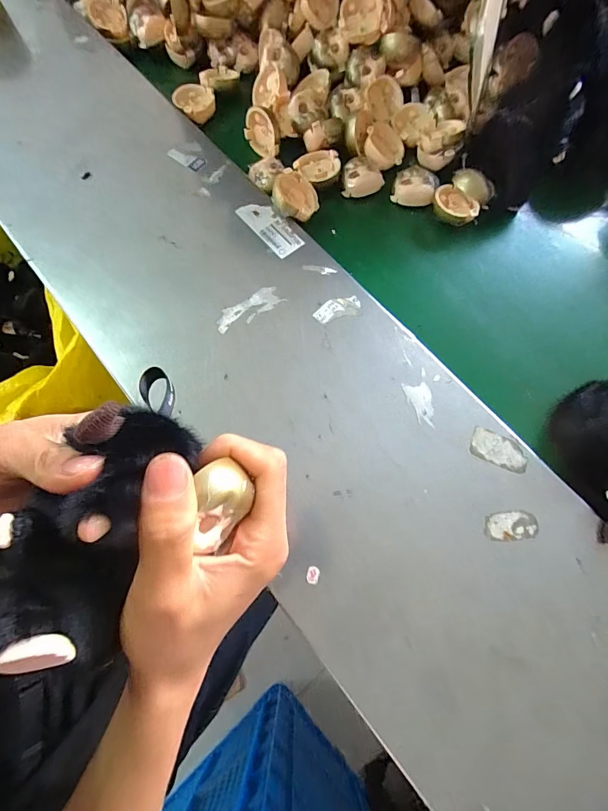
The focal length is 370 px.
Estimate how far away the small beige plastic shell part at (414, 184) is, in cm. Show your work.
Edge pixels: (421, 167), (405, 207)
Physical size ≈ 5.0 cm
Apparent size = sqrt((421 - 405)^2 + (207 - 167)^2) = 43 px
Depth = focal length * physical size / apparent size = 370 * 5.0 / 43 = 43.0 cm
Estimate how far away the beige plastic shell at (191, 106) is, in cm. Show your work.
Edge pixels: (171, 101), (215, 101)
Physical size ≈ 5.5 cm
Apparent size = 215 - 171 = 44 px
Depth = focal length * physical size / apparent size = 370 * 5.5 / 44 = 46.2 cm
